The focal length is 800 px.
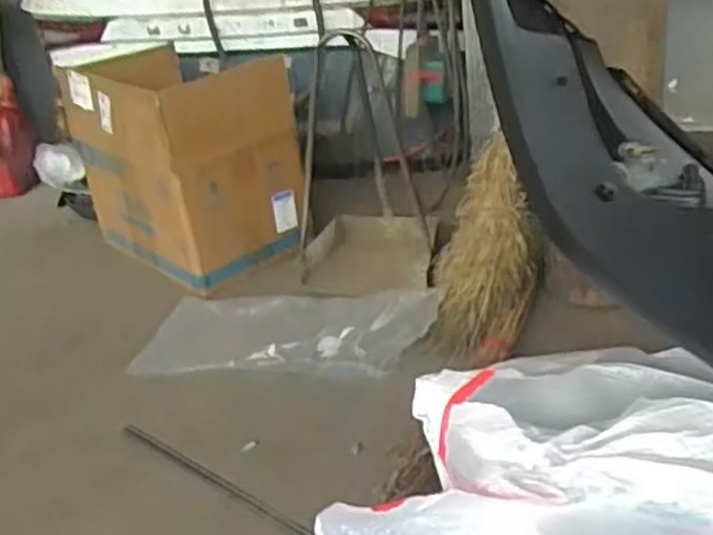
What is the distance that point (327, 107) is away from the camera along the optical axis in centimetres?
232.3

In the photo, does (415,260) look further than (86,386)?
Yes

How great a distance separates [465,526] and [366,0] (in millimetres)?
1540

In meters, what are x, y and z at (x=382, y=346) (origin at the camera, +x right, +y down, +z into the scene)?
(0.047, 0.142, 1.442)

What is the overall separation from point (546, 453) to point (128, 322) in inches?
39.43

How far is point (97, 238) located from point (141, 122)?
494 millimetres

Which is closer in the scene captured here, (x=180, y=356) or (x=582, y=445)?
(x=582, y=445)

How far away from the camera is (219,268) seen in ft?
5.93

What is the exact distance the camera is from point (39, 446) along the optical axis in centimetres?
127.8

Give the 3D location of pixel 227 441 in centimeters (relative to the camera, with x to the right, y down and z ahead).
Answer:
(-20.9, 28.3, 131.2)

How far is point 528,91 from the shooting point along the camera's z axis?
0.70 m

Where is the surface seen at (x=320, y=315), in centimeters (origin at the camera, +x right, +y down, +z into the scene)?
(-7.2, 9.5, 159.6)

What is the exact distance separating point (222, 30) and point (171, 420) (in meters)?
1.28

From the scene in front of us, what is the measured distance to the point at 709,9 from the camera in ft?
7.67

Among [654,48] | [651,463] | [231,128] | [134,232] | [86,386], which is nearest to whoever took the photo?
[651,463]

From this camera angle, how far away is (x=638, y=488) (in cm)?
97.0

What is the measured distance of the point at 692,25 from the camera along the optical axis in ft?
7.78

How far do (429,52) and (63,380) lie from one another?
118.3 centimetres

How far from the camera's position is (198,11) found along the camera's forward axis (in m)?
2.26

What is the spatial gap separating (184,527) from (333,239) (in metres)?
0.92

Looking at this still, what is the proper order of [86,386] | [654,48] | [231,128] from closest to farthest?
[654,48], [86,386], [231,128]

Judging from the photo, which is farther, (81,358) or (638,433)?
(81,358)

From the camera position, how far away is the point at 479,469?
3.323 ft
